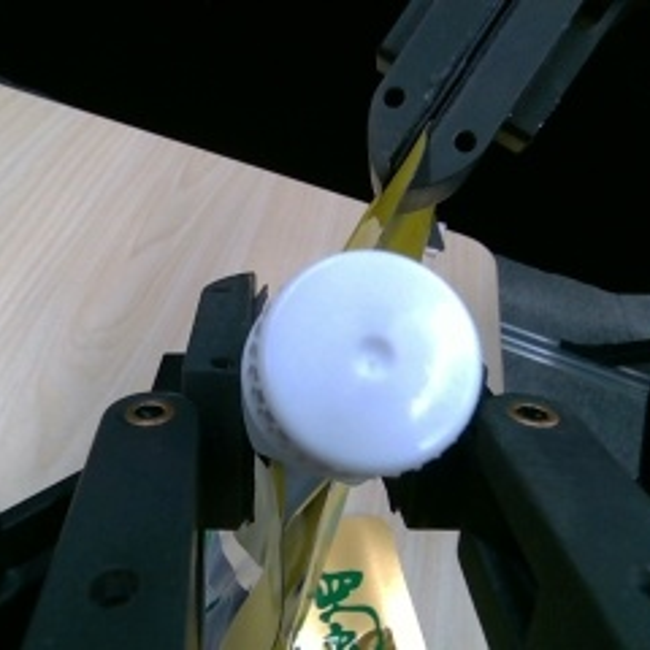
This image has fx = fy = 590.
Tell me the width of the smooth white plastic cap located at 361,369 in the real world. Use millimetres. I'd put it at 29 millimetres.
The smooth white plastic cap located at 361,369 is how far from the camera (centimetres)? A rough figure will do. Estimated at 7 centimetres.
